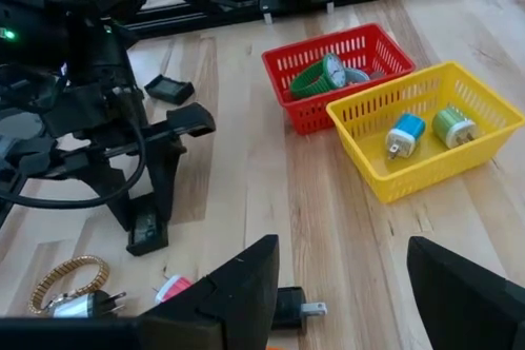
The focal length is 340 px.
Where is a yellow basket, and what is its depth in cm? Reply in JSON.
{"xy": [375, 179], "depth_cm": 29.2}
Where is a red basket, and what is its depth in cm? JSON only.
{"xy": [291, 65], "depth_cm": 43.5}
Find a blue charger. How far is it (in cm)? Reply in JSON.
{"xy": [405, 135], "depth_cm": 34.1}
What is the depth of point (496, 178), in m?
0.336
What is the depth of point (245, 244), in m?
0.324
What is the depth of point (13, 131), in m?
0.467
